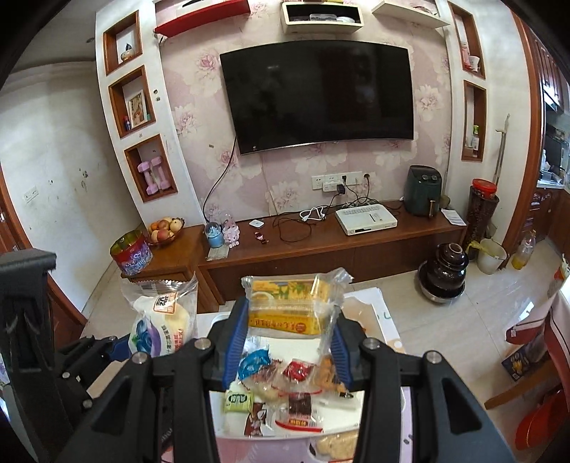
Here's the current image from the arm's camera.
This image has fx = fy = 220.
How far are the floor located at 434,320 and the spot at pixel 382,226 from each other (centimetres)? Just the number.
65.2
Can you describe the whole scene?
A black gripper is holding a clear plastic package with yellow contents above a white table covered with assorted packaged items. Behind it, a large television hangs on a floral-patterned wall over a long wooden cabinet with a few devices and cables on it. Shelf niches with small items stand on either side of the television, and the floor is pale and shiny.
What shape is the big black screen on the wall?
It is a wide rectangle.
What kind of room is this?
A living room in a home
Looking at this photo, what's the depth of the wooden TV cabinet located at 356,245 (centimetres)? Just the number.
112.1
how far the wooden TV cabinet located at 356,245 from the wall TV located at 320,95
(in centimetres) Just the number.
83.2
